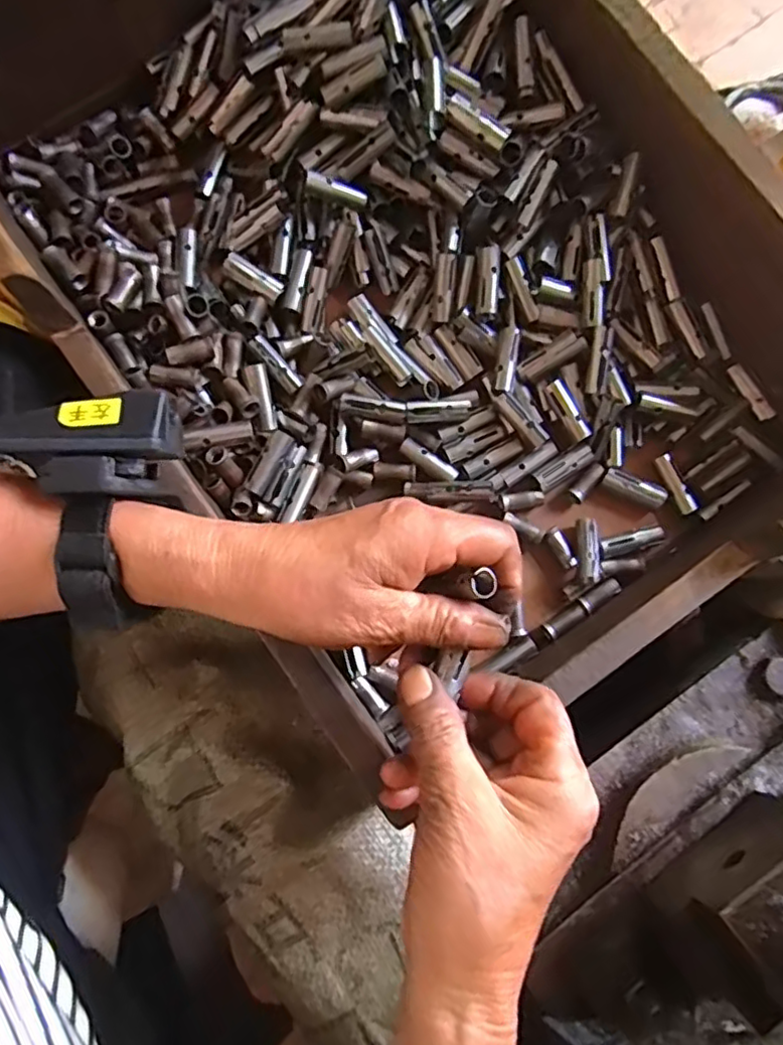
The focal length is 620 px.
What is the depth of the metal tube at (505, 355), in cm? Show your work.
Edge pixels: (510, 325), (503, 393)
Actual size: about 3.9 cm
Size in the image = sqrt((510 - 503)^2 + (393 - 325)^2) = 68 px
Distance from the camera = focal length * actual size / size in the image = 620 * 3.9 / 68 = 35.6 cm
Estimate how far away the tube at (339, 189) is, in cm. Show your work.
Edge pixels: (304, 180), (367, 205)
Actual size: about 3.8 cm
Size in the image = sqrt((367 - 304)^2 + (205 - 180)^2) = 68 px
Distance from the camera = focal length * actual size / size in the image = 620 * 3.8 / 68 = 34.6 cm
